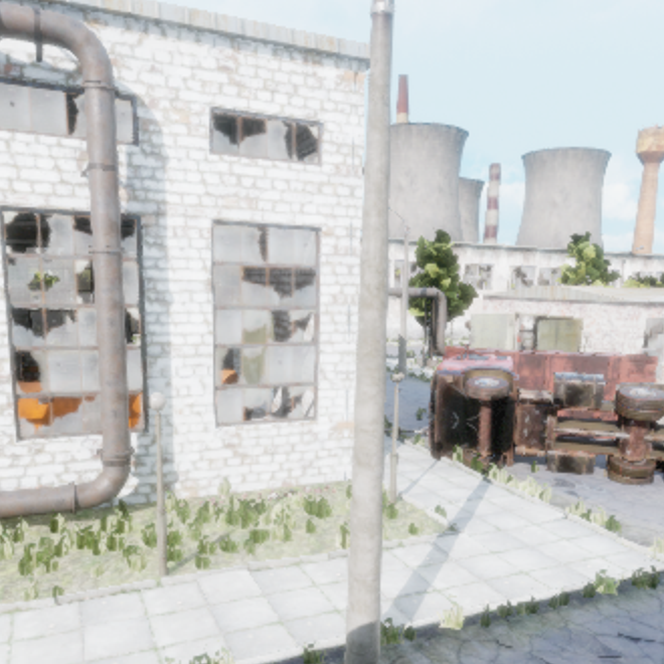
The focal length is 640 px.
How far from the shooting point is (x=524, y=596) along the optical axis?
10.8 metres

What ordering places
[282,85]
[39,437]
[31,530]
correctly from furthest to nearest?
1. [282,85]
2. [39,437]
3. [31,530]

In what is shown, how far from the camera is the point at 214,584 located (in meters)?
11.3

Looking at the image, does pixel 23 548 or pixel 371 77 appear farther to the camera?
pixel 23 548

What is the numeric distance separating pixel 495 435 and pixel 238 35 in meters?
12.8

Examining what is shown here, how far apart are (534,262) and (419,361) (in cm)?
3172

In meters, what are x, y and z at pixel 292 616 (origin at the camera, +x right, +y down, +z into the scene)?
(-0.65, 4.78, 10.26)

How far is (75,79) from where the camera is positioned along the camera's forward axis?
1478cm

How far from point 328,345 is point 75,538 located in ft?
25.7

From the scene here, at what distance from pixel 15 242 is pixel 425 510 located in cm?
2355

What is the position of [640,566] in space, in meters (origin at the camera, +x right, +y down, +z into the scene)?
(6.30, 4.78, 12.38)

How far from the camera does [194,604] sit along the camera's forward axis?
34.9 ft

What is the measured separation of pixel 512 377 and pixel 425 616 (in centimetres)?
1045

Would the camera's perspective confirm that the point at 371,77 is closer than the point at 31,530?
Yes

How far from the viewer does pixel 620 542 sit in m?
13.5

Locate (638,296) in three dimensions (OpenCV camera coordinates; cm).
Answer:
(1626, -171, 3396)

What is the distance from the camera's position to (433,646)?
9364 millimetres

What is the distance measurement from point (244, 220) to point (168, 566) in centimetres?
844

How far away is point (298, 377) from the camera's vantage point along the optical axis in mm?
21341

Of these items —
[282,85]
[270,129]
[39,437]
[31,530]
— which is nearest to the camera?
[31,530]

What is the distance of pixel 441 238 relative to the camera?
46236 millimetres

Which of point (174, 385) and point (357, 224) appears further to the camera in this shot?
point (357, 224)

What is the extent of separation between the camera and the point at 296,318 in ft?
70.3
